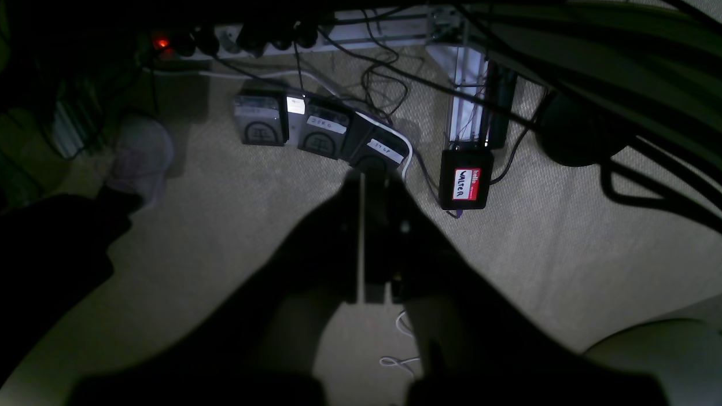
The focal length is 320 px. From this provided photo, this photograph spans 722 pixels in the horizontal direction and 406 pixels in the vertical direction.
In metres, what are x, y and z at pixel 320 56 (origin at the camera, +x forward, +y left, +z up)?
(0.536, 0.068, 0.248)

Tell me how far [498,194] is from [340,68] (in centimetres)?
40.0

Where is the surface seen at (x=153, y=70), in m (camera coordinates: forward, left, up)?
(0.561, 0.364, 0.232)

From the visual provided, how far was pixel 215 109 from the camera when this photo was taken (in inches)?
23.48

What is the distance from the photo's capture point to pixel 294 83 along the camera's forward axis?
566mm

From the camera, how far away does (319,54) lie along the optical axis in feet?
1.749

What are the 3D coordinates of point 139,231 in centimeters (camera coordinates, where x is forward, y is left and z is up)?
(75.7, 52.5, -6.8)

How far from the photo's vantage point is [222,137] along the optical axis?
625 millimetres

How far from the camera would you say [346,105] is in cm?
57.1

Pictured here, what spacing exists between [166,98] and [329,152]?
313mm

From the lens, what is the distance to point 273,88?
571mm

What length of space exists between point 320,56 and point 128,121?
0.385m

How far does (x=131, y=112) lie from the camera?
60.3cm

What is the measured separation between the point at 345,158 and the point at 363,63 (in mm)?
170

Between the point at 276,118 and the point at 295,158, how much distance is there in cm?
9.2

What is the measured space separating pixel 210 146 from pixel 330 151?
24.3 centimetres

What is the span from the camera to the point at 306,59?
54.1 centimetres

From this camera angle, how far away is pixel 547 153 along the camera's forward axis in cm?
58.4
